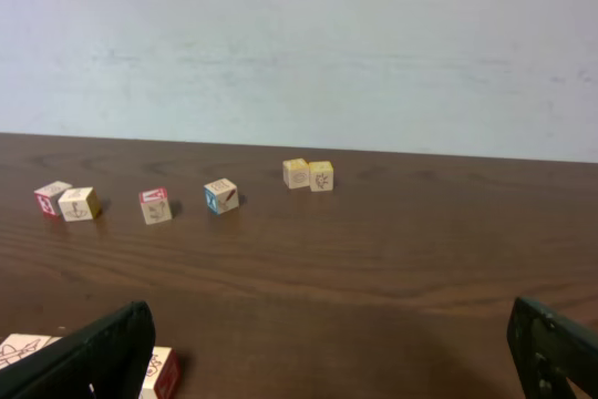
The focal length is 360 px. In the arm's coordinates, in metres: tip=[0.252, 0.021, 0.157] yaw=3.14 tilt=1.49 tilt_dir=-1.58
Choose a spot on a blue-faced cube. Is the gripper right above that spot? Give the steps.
Blue-faced cube: at (222, 190)
Where the gripper would land: below the image
Offset right in the image ≈ -0.122 m
Offset up in the image ≈ 0.310 m
Image right, in the arm's axes = (cos(yaw), sin(yaw)) = (cos(3.14), sin(3.14)) = (-1.000, 0.002)
Image up, in the arm's axes = (-sin(yaw), cos(yaw)) = (-0.002, -1.000)
Move = offset right × image right + offset up × image up = -0.122 × (-1.000, 0.002) + 0.310 × (-0.002, -1.000) = (0.121, -0.310) m
Target = tip + move = (0.252, 0.021) + (0.121, -0.310) = (0.373, -0.289) m
Length of the move = √(0.121² + (-0.310)²) = 0.333 m
Lined up (within 0.02 m)? 0.333 ≥ 0.02, so no
